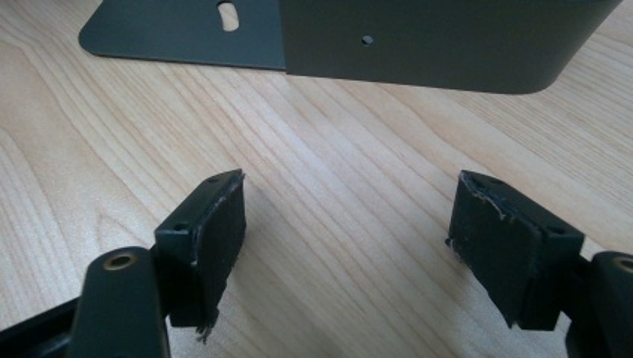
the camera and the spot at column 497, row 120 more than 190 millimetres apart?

No

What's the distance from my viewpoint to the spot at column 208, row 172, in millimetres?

117 millimetres

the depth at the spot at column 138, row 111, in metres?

0.131 metres

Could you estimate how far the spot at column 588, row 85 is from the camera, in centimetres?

13.7 centimetres

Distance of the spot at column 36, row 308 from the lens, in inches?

3.7 inches

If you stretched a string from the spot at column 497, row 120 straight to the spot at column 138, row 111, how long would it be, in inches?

5.7 inches

